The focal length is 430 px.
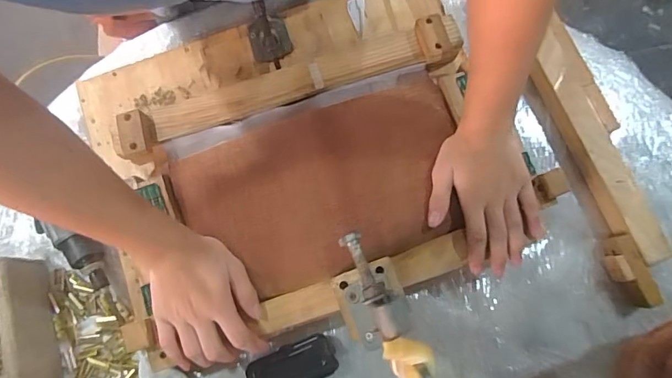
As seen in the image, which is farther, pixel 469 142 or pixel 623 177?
pixel 623 177

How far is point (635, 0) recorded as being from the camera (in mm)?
1573

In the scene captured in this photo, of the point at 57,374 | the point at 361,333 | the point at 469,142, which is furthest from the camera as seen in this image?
the point at 57,374

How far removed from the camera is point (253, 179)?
20.09 inches

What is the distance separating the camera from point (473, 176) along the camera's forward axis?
0.488 m

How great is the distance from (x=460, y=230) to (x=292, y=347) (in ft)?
0.837

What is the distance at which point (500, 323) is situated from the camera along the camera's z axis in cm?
55.7

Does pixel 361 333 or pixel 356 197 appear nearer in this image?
pixel 361 333

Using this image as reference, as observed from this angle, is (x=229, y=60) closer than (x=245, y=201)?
No

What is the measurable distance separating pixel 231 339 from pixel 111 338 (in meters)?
0.199

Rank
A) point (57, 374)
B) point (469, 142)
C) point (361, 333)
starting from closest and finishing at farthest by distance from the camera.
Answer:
point (361, 333), point (469, 142), point (57, 374)

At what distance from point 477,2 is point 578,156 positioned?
302 mm

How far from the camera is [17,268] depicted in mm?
524

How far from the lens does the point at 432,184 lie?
51.7 centimetres

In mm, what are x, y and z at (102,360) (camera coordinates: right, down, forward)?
(-296, 217, 542)

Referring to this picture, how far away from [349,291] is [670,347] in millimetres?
314

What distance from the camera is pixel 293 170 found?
513 mm

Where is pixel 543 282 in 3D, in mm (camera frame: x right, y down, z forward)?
(273, 123, 563)

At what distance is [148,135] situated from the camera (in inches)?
21.71

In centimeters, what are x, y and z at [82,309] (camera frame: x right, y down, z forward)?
(-33.0, 15.7, 55.8)

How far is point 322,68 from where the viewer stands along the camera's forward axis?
22.93 inches

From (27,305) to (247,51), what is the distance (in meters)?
0.433

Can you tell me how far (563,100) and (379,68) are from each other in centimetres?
25.2
